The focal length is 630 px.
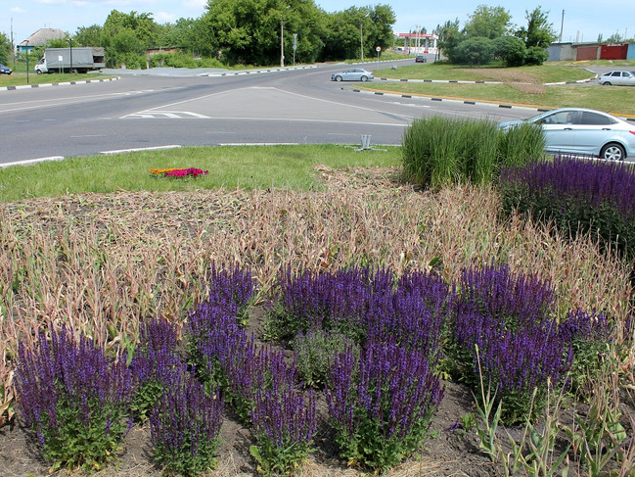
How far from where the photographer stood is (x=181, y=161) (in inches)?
355

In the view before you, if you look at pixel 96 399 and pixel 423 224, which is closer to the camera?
pixel 96 399

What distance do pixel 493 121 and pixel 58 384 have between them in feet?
21.1

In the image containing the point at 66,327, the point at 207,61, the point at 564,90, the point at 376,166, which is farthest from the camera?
the point at 207,61

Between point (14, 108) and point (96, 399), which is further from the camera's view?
point (14, 108)

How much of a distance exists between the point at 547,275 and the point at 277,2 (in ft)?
237

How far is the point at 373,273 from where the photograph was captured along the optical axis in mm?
4388

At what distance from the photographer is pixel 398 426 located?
2.65 m

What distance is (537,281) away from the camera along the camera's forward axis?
12.9 feet

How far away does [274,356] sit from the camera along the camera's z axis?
10.2 ft

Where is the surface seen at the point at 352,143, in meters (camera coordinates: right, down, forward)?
(0.75, -2.01, 13.38)

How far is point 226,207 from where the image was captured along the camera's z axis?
6359mm

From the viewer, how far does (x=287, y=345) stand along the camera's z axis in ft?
12.7

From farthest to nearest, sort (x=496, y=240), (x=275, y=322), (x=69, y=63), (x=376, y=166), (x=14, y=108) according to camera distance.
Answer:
(x=69, y=63) > (x=14, y=108) > (x=376, y=166) > (x=496, y=240) > (x=275, y=322)

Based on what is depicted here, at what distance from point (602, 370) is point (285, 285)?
6.18 feet

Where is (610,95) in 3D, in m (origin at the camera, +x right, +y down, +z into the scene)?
(12.99, -6.34, 28.17)

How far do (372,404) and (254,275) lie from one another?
2036 millimetres

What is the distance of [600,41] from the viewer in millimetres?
72623

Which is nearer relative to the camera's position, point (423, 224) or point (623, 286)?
point (623, 286)

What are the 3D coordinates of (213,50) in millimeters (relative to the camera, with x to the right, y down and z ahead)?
(-11714, -21210, 71039)

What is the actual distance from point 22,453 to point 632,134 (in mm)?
13432

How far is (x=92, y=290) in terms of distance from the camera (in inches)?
153

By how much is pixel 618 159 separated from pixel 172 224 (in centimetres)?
1051
